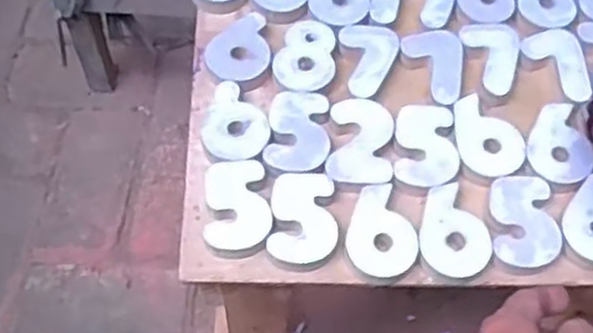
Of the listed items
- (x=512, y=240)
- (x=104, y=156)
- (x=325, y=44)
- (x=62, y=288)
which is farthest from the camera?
(x=104, y=156)

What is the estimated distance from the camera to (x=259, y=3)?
0.562 meters

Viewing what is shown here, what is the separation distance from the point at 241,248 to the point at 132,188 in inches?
18.82

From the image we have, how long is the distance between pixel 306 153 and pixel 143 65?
550 mm

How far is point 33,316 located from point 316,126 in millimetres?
482

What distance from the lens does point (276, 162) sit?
1.611 ft

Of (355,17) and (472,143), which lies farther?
(355,17)

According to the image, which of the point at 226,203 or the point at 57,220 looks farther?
the point at 57,220

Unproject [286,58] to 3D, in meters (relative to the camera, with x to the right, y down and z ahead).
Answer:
(-0.007, -0.078, 0.534)

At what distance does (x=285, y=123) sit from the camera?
0.505 meters

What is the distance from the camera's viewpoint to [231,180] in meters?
0.483

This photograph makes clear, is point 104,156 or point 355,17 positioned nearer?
point 355,17

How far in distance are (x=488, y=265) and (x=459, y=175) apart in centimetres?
6.4

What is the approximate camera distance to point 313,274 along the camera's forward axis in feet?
1.527

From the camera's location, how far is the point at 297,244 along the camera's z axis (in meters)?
0.463

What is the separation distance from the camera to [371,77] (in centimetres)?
52.5

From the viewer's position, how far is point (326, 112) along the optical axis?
514 millimetres

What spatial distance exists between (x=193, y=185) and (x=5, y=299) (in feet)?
1.494

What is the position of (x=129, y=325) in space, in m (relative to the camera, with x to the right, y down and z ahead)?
(-0.181, 0.173, 0.810)

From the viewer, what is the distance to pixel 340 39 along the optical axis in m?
0.543

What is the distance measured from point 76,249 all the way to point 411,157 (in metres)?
0.506

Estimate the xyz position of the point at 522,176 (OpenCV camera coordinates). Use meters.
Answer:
(0.150, 0.006, 0.492)

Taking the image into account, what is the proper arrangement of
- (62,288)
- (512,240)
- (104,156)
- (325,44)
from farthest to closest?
1. (104,156)
2. (62,288)
3. (325,44)
4. (512,240)
